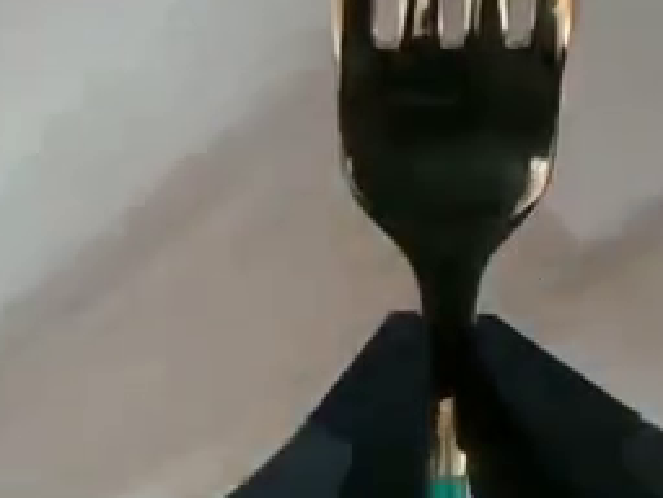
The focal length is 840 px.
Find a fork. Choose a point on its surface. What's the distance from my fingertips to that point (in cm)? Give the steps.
Where the fingertips would meet: pixel (457, 360), depth ≈ 11.0 cm
Fork: pixel (444, 105), depth ≈ 9.9 cm
Forward = object depth - fingertip depth = 9.9 - 11.0 = -1.1 cm
Right of the fingertips ≈ -0.3 cm
Down from the fingertips ≈ -3.2 cm
Distance = √(forward² + right² + down²) = √((-1.1)² + (-0.3)² + (-3.2)²) = 3.4 cm
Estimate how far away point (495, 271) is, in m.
0.19
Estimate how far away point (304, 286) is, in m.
0.20
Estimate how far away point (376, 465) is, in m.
0.07
